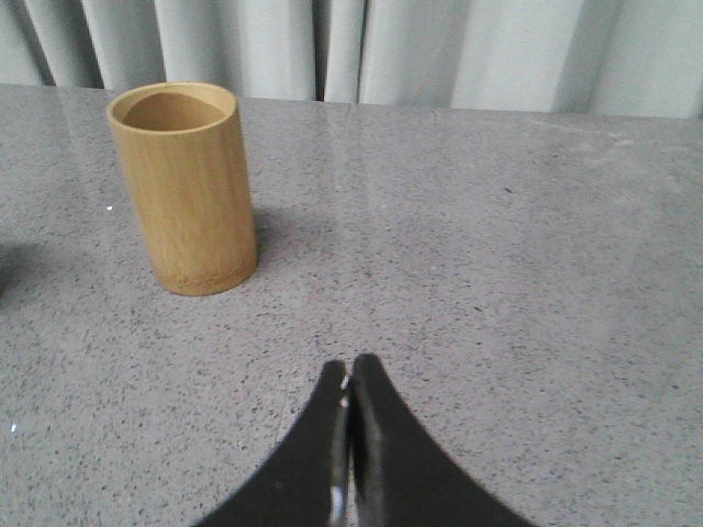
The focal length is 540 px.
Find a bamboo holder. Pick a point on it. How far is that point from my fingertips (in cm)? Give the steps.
Where the fingertips would meet: at (361, 399), depth ≈ 11.7 cm
Bamboo holder: at (201, 186), depth ≈ 32.9 cm
Forward = object depth - fingertip depth = 32.9 - 11.7 = 21.2 cm
Right of the fingertips ≈ -9.2 cm
Down from the fingertips ≈ -7.1 cm
Straight-line distance = √(forward² + right² + down²) = √(21.2² + (-9.2)² + (-7.1)²) = 24.2 cm
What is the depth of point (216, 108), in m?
0.360
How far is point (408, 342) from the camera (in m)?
0.357
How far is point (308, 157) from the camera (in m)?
0.558
